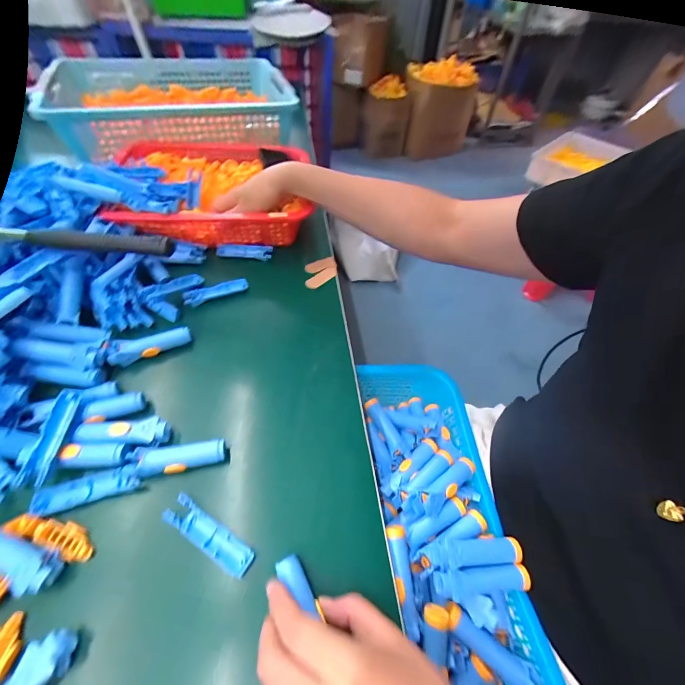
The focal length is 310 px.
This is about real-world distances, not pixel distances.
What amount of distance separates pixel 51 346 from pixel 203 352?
0.150 m

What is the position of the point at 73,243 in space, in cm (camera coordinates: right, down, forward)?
(-26.7, -9.9, 30.6)

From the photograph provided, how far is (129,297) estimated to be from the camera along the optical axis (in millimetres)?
346

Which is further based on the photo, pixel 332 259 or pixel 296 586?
pixel 332 259

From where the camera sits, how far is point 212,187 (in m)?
0.480

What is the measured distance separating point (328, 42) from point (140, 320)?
35.74 inches

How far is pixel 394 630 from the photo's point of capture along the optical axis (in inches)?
7.79

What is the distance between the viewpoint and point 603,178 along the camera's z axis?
0.736 ft

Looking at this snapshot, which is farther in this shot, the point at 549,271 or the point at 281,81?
the point at 281,81

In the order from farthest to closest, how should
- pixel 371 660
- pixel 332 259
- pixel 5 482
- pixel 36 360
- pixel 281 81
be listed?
pixel 281 81 > pixel 332 259 > pixel 36 360 > pixel 5 482 > pixel 371 660

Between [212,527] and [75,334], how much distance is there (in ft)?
0.789

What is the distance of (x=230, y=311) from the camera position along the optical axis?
41.5 cm

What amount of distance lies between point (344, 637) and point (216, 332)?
0.346m

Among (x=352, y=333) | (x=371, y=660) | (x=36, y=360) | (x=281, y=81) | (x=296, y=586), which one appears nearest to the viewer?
(x=371, y=660)

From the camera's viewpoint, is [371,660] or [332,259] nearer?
[371,660]

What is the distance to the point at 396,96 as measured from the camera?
2221mm

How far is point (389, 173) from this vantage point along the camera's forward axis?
2.338 meters

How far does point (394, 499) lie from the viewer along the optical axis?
0.995 feet

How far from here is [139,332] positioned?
13.85 inches

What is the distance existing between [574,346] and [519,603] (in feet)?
1.619

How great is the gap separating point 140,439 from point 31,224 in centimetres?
26.5

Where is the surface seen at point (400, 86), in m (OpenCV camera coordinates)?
(0.394, -1.754, 2.115)

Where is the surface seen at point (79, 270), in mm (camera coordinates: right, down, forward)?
(-290, -79, 341)
